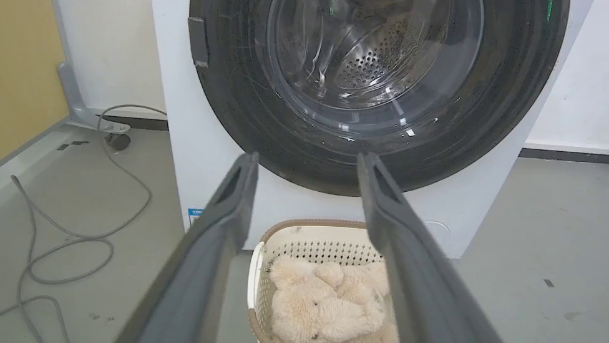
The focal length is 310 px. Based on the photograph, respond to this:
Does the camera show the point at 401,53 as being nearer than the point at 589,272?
Yes

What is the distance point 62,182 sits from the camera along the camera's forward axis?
0.862m

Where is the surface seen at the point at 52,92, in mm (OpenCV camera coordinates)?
(-761, -238, 904)

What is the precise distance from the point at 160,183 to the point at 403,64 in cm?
72.8

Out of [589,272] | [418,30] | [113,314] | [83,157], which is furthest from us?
[83,157]

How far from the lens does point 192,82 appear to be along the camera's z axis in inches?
17.84

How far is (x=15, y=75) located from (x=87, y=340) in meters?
0.706

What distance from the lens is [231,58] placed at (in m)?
0.410

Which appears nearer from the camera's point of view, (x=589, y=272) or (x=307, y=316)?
(x=307, y=316)

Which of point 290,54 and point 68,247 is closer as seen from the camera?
point 290,54

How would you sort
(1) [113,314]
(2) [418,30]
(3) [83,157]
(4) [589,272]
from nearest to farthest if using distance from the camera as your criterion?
(2) [418,30] → (1) [113,314] → (4) [589,272] → (3) [83,157]

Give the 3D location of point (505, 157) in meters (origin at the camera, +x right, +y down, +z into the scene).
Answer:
(0.363, -0.024, 0.537)

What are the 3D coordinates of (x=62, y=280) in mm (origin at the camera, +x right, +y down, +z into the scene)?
(-486, 219, 632)

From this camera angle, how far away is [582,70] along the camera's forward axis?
960 mm

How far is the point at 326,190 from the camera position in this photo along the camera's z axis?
20.84 inches

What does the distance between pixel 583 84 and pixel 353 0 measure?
106.4 cm

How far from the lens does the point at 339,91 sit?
517 millimetres

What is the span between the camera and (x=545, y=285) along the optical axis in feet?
2.298

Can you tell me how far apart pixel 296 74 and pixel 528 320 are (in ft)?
2.242

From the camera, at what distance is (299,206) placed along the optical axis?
600 mm

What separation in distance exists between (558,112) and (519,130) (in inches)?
31.65

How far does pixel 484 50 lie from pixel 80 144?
3.830ft

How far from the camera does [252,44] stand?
421 mm
